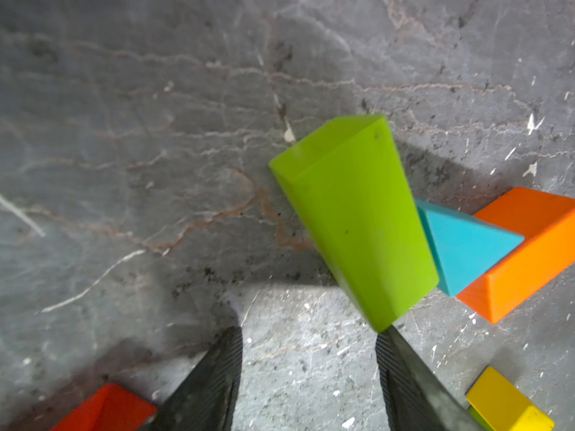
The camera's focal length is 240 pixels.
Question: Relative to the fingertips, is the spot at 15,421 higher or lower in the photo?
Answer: lower

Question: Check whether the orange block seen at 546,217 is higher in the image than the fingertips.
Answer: yes

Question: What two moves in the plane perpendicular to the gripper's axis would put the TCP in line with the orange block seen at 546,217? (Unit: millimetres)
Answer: right 103; up 37

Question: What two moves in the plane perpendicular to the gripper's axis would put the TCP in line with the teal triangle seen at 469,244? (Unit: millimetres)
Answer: right 57; up 38

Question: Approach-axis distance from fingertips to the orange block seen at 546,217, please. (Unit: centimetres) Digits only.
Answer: 3

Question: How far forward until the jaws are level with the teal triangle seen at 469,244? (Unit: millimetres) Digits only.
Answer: 8

